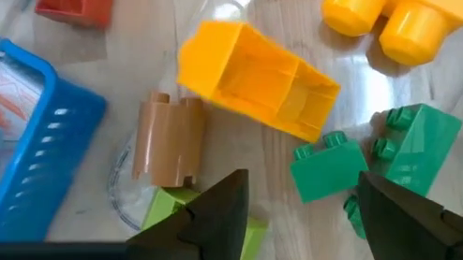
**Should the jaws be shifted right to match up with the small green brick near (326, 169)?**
yes

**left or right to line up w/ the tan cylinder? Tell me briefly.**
Left.

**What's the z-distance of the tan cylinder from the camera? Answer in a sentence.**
The tan cylinder sits about 14.8 centimetres away.

